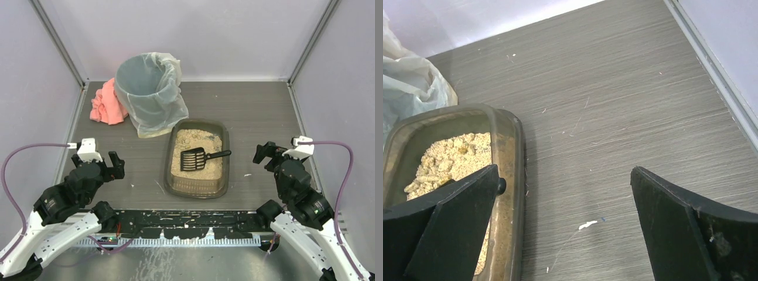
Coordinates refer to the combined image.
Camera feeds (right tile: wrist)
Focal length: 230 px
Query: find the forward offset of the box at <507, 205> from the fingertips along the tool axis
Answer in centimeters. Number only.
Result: 5.8
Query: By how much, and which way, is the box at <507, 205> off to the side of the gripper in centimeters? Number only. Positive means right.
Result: -8.2
